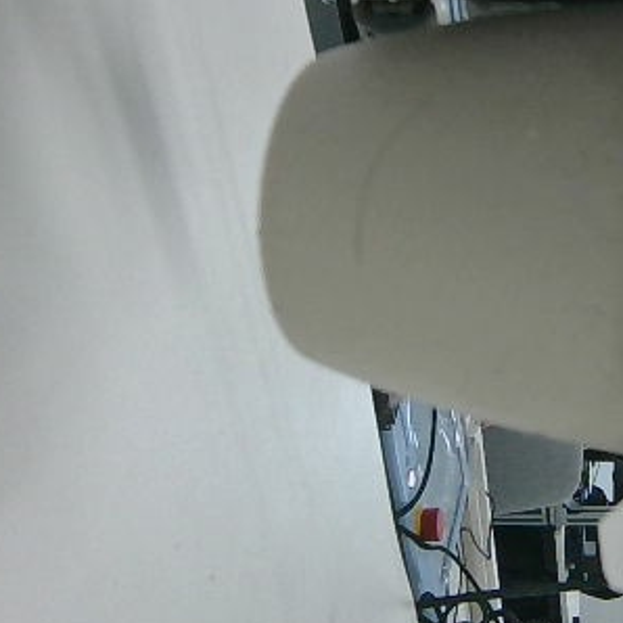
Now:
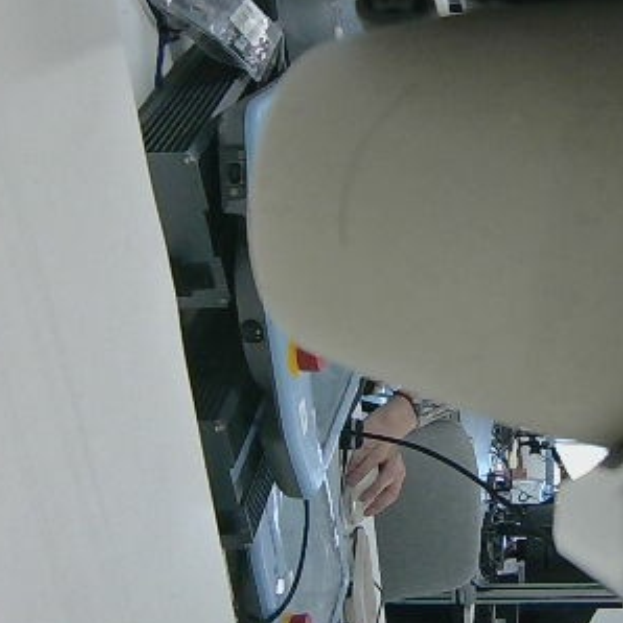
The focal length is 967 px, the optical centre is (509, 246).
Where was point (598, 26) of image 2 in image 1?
moved
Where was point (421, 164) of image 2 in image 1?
moved
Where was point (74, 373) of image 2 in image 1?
[242, 195]
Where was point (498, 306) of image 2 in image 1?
moved
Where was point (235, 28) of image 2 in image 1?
out of view
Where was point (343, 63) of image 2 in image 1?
moved
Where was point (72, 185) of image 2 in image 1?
out of view
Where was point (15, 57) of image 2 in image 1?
out of view
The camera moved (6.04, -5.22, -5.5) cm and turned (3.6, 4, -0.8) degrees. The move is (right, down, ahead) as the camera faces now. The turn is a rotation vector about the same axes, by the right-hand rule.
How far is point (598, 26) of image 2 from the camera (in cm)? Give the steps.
Same point in image 1: it moved, so can't triangulate
Depth by eye: about 11.0 cm
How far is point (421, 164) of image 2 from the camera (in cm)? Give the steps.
Same point in image 1: it moved, so can't triangulate
Depth by eye: about 11.5 cm
